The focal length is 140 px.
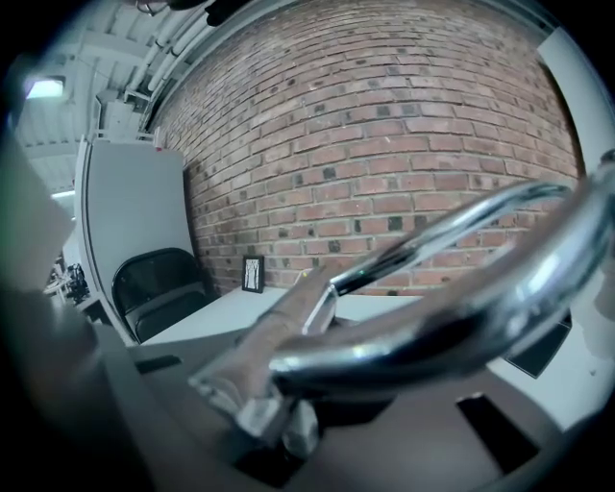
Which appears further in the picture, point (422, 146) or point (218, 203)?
point (218, 203)

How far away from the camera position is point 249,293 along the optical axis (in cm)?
55.7

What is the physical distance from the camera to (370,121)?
13.27 inches

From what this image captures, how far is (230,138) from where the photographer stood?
51.5 centimetres

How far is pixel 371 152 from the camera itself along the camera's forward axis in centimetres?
36.2

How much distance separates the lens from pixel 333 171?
41.2 centimetres

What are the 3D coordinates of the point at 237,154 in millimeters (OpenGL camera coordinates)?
(-309, 388, -517)

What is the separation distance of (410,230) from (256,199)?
1.790ft

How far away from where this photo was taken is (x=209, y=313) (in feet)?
1.392

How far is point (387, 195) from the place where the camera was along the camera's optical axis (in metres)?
0.376

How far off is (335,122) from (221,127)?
563 millimetres

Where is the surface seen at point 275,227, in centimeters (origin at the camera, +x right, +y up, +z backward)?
(-13.2, 6.9, -52.8)

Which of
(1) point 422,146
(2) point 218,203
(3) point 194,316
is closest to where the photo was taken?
(1) point 422,146

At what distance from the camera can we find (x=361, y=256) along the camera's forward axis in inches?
17.33

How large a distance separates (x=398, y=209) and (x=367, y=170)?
14.5 cm

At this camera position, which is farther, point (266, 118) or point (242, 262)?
point (242, 262)

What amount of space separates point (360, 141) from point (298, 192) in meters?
0.252

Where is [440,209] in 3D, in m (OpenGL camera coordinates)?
(0.372, 0.106, -0.328)

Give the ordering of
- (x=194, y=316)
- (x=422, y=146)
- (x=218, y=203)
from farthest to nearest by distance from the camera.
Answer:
(x=218, y=203), (x=194, y=316), (x=422, y=146)

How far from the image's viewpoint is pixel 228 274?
2.269 feet

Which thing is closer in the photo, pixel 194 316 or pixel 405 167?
pixel 405 167

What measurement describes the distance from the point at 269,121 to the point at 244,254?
55.6cm

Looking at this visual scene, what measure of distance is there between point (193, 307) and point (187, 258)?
0.252 metres
